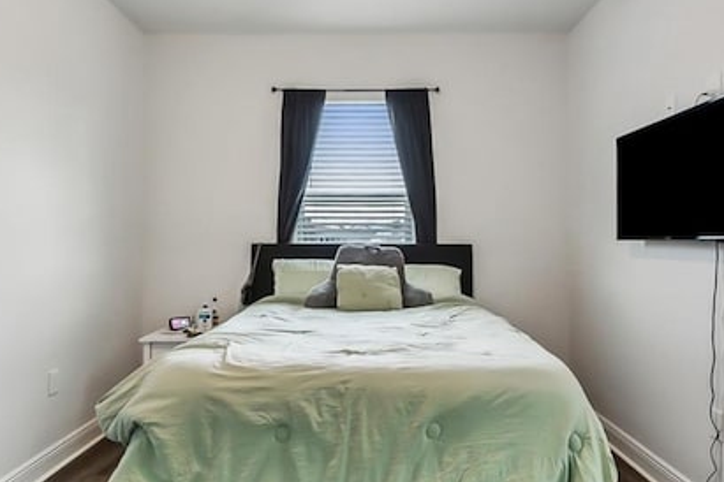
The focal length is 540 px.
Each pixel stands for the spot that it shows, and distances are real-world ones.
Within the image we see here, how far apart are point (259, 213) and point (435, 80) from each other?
5.20 feet

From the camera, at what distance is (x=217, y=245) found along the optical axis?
12.7 feet

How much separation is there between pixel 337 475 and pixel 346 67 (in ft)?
9.78

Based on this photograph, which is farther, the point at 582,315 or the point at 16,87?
the point at 582,315

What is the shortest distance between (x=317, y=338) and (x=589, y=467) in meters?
1.06

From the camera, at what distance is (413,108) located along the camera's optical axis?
382cm

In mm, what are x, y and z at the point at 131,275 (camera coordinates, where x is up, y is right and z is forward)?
(-235, -1576, 3712)

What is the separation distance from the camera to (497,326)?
7.83 ft

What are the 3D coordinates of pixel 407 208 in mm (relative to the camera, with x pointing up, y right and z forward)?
(235, 332, 3883)

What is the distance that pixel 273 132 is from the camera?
3.87 metres

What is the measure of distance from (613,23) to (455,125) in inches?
46.3

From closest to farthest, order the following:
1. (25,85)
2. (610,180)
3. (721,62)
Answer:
(721,62), (25,85), (610,180)

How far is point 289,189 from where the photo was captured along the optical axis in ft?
12.5

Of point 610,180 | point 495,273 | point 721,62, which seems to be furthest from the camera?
point 495,273

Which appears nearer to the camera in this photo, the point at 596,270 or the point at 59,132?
the point at 59,132

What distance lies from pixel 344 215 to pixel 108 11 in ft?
6.49

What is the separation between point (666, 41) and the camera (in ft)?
8.34

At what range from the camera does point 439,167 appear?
12.7ft

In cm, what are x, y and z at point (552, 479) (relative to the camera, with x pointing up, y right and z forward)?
(-69, 55, 156)

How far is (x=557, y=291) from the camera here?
383 cm

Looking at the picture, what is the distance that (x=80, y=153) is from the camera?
3.05m

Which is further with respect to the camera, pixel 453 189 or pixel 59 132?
pixel 453 189

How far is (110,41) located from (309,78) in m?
1.29
